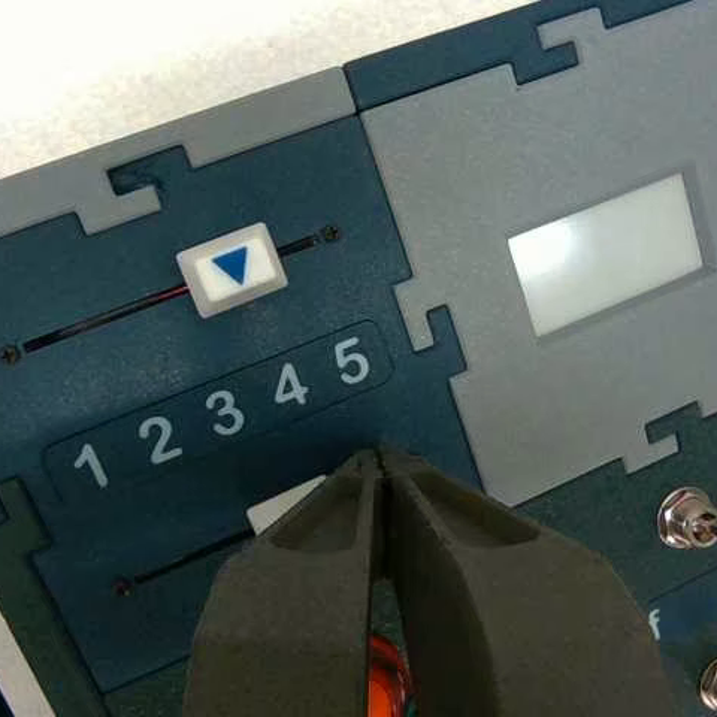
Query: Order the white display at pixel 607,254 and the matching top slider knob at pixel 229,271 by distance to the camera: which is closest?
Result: The matching top slider knob.
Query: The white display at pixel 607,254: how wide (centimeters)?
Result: Roughly 2.5 centimeters.
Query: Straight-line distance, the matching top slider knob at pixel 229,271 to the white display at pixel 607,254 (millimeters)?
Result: Roughly 92 millimeters.
